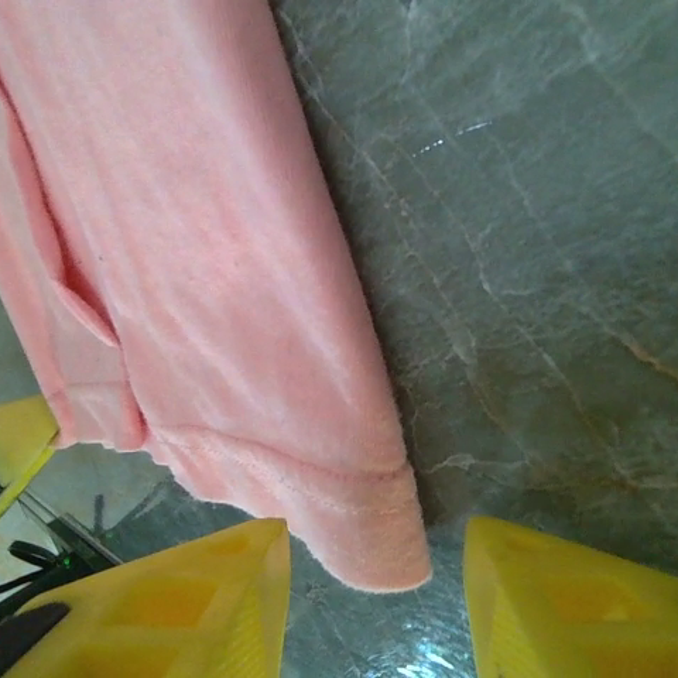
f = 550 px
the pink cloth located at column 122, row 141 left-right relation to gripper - left
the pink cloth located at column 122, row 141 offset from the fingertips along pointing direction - 6 cm
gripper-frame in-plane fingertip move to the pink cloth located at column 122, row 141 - 6 cm to the left and 6 cm up
